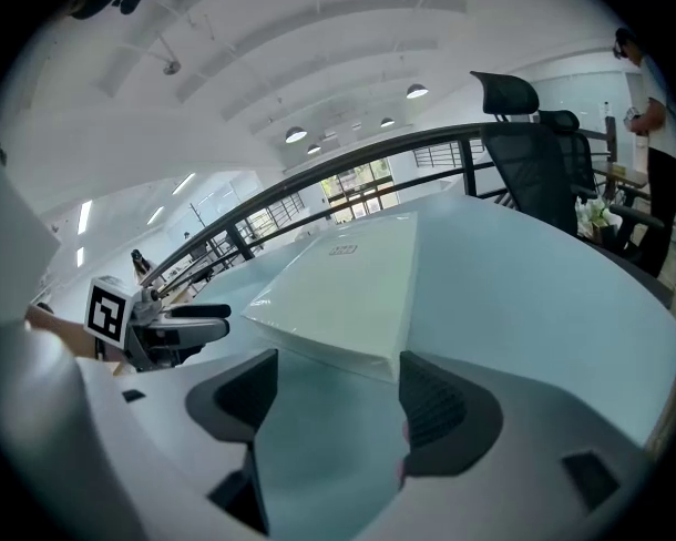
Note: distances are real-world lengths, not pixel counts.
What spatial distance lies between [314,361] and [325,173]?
0.798m

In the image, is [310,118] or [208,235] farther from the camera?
[310,118]

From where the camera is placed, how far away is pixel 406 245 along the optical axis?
17.5 cm

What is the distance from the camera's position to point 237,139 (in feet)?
11.241

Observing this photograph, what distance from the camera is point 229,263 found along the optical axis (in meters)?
2.727

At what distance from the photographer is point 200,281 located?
2792 millimetres

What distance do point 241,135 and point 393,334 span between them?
5954 millimetres

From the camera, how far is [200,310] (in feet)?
0.721

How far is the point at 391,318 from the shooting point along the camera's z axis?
0.149m

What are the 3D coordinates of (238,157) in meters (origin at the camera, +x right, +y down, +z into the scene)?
(-2.609, -2.975, 3.462)

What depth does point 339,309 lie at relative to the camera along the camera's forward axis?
0.457 feet

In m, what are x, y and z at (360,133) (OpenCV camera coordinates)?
(0.950, -5.534, 5.540)

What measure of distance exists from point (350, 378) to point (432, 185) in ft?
26.805

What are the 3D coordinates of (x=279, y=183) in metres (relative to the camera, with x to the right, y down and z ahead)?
(-0.294, -0.442, 0.756)

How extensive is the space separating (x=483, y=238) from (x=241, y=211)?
1035 millimetres

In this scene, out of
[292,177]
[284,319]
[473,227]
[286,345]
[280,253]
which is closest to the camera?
[284,319]

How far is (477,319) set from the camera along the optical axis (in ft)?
0.545

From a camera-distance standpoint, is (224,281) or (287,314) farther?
(224,281)

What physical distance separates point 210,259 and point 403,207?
318.6 cm

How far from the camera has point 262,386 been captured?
0.243ft

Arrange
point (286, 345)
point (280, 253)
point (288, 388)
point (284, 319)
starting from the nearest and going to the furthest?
point (284, 319)
point (288, 388)
point (286, 345)
point (280, 253)

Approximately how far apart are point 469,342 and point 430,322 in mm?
52
